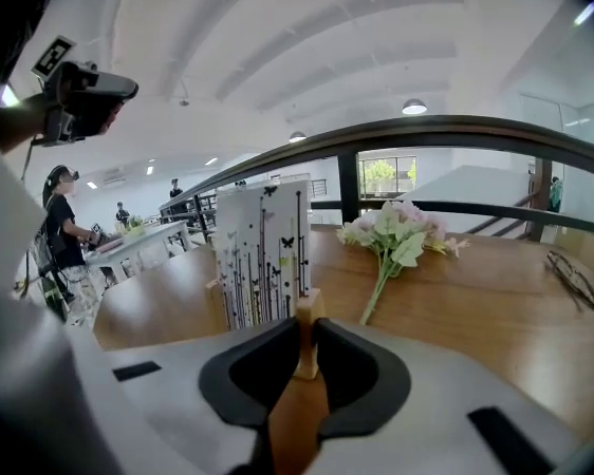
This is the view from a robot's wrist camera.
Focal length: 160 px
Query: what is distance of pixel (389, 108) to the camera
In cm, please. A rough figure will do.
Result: 377 cm
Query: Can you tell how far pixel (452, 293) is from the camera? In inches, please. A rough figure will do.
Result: 5 in
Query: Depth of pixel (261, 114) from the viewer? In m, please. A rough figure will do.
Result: 4.41 m
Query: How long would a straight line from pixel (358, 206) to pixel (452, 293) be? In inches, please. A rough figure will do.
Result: 15 in
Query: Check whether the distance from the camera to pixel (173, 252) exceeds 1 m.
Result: yes
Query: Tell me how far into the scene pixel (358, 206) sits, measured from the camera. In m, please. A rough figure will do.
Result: 0.47 m
